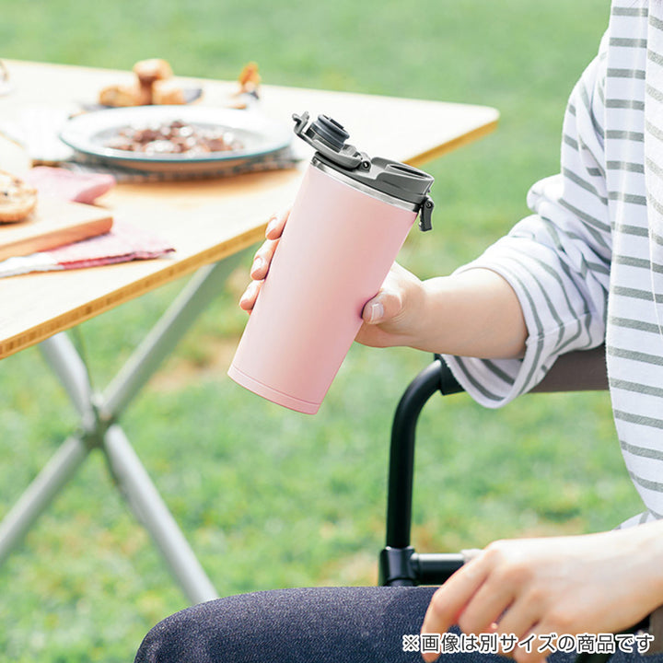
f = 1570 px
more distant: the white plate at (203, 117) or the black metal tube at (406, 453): the white plate
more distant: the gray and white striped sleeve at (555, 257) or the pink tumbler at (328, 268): the gray and white striped sleeve
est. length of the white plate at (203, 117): 0.23 m
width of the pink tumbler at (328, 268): 0.08 m
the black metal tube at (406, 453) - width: 0.02 m
